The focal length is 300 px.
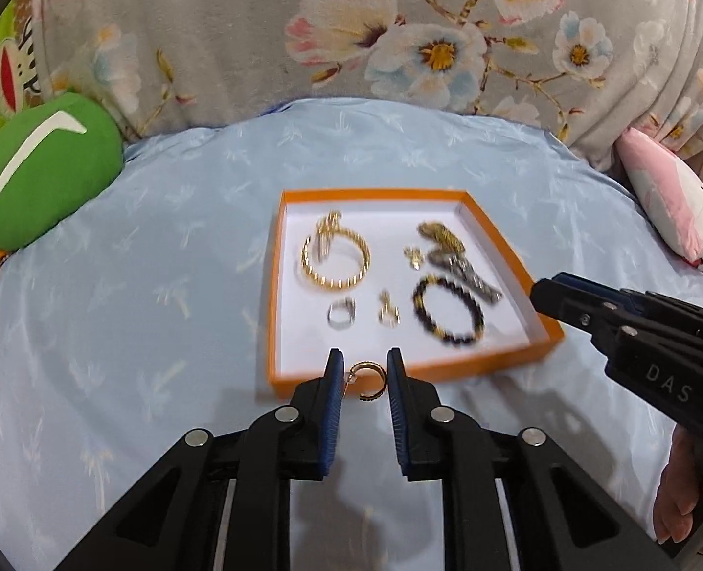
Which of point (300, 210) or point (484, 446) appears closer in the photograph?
point (484, 446)

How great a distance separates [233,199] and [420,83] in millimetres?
387

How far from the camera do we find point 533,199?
1.196 ft

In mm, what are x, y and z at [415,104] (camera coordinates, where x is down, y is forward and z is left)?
(-338, 481, -116)

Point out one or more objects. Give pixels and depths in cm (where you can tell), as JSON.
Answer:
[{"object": "orange tray", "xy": [497, 239], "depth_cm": 26.6}, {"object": "small gold hoop earring", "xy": [367, 380]}, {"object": "pink pillow", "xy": [672, 196]}, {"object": "pale blue bedspread", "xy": [144, 304], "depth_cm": 22.2}]

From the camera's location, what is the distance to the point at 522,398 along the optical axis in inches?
7.07

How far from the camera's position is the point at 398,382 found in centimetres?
9.9

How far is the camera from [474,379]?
7.57 inches

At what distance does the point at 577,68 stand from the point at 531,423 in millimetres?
660

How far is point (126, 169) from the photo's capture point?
1.272 feet

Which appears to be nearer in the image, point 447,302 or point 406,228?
point 447,302

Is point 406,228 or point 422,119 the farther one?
point 422,119

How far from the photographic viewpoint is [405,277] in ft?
0.849

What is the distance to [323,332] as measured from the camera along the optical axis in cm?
21.6

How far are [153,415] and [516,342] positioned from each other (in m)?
0.277

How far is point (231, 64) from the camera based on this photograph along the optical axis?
1.232ft

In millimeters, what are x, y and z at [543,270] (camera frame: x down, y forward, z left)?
(-15, 276, -206)

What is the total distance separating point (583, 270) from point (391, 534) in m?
0.338
